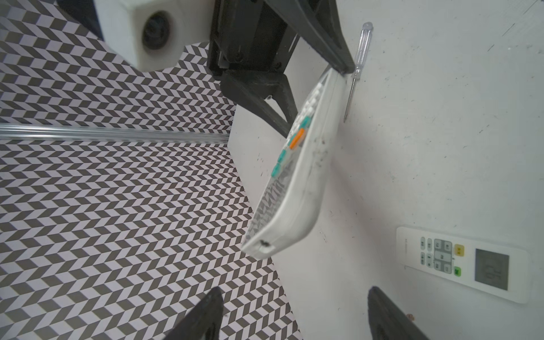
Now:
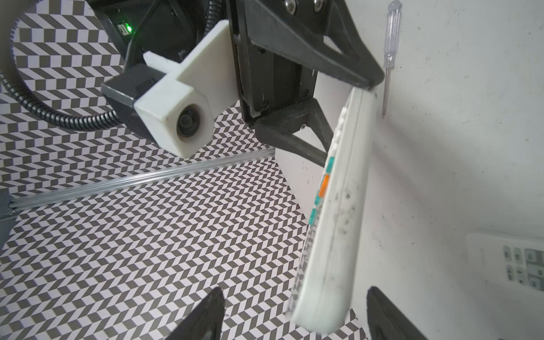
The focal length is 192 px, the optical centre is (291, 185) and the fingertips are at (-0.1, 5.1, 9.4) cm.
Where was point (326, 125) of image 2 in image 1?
[292, 101]
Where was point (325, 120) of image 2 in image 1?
[292, 97]
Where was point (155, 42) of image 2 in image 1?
out of view
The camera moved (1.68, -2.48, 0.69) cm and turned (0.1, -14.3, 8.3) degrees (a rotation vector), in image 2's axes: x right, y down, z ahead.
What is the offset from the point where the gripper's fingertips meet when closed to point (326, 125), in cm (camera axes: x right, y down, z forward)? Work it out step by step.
Match in image 1: (292, 101)
Lens distortion: small, but non-square pixels can throw off triangulation
Depth ≈ 17.4 cm
Right of the camera ≈ 3.2 cm
Down from the camera ≈ -5.2 cm
Offset = (right, down, depth) - fingertips = (3.2, -5.2, 17.4) - (-0.1, 5.1, 9.4) = (3.3, -10.3, 8.0) cm
If I closed now, would that point be between the fingertips? no
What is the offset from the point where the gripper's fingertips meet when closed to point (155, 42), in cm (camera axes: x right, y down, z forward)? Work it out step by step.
Match in image 1: out of view, so can't triangulate
Depth ≈ 15.7 cm
Right of the camera ≈ -11.3 cm
Down from the camera ≈ -11.0 cm
Offset = (right, down, depth) - fingertips = (-11.3, -11.0, 15.7) - (-0.1, 5.1, 9.4) = (-11.2, -16.1, 6.3) cm
If I closed now, would that point be between the fingertips? no
